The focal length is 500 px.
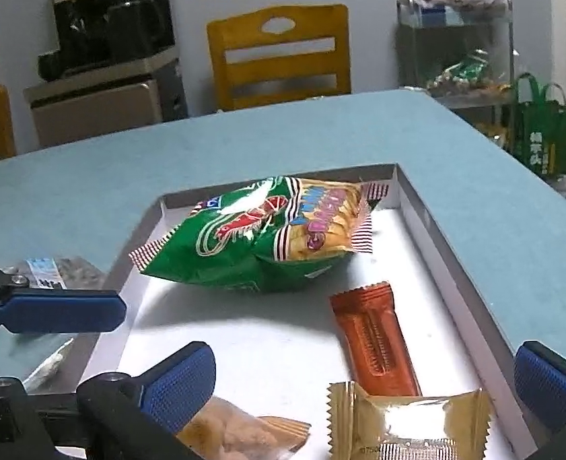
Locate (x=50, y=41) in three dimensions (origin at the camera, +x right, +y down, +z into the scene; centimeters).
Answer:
(-85.0, -65.2, 155.5)

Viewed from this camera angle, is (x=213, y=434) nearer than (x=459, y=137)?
Yes

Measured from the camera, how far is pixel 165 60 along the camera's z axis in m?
1.409

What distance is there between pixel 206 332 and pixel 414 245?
14.8 centimetres

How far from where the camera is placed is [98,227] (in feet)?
1.525

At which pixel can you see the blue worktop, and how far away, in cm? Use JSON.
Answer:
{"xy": [525, 196], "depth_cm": 36.9}

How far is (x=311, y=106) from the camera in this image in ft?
2.472

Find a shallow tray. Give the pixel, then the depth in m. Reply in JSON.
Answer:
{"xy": [445, 255], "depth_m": 0.256}

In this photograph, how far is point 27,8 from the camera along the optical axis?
1.500 metres

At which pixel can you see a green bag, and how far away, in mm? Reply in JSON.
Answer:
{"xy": [261, 244], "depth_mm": 270}

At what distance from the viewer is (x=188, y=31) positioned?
5.110 ft

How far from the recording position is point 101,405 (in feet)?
0.286

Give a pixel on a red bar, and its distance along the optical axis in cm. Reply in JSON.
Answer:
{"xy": [375, 344], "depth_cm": 22.4}

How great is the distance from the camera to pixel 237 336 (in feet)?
0.882

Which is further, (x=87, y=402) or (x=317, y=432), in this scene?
(x=317, y=432)

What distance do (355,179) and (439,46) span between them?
1.302 metres

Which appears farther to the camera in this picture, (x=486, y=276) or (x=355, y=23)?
(x=355, y=23)

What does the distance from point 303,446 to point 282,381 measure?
0.044 metres

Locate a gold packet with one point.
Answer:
[410,439]

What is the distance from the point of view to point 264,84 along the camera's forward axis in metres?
1.564

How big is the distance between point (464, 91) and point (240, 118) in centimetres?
94.7

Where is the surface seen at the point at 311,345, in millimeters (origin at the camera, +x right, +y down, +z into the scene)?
(14, 59, 254)
